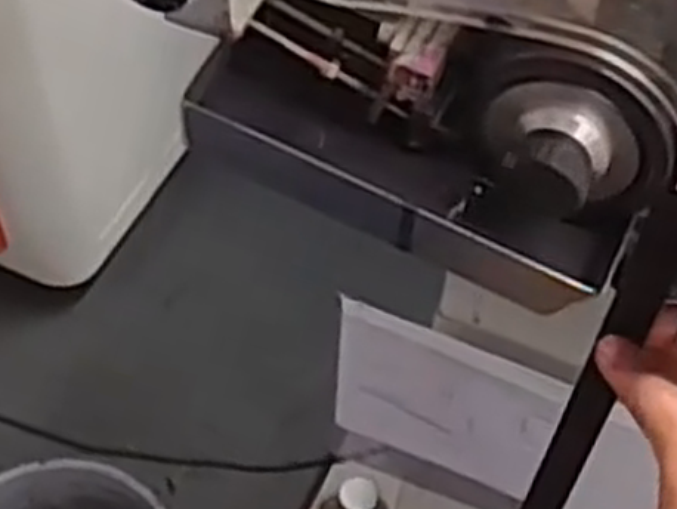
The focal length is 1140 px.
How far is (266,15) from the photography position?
35.4cm

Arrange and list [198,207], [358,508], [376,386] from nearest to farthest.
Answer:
[376,386] → [358,508] → [198,207]

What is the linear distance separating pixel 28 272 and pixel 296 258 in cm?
39.8

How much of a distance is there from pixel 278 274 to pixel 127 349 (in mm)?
258

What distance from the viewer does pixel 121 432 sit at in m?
1.718

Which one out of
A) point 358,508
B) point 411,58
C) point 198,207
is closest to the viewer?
point 411,58

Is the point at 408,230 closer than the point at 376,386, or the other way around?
the point at 408,230

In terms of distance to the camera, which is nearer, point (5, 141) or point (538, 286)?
point (538, 286)

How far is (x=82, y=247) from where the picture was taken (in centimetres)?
167.5

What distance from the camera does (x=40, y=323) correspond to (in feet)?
5.691

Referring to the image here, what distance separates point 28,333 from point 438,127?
58.20 inches

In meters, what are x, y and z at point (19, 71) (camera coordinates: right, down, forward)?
(-0.387, -0.221, 1.406)

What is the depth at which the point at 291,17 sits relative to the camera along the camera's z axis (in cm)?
35.7

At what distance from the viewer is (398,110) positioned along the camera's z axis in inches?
14.09

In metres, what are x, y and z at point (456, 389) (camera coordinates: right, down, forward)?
(0.086, 0.099, 0.825)

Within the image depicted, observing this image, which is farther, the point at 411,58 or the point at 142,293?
the point at 142,293

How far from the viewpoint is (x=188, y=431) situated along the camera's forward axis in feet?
5.700

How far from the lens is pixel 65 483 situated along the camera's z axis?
1.263 meters

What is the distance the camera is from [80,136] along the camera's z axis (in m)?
1.521

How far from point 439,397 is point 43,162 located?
2.841 feet

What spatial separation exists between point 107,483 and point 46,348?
21.06 inches

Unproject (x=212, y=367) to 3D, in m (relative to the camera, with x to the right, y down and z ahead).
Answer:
(-0.195, 0.175, 1.753)

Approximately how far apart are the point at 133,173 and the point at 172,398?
357 millimetres
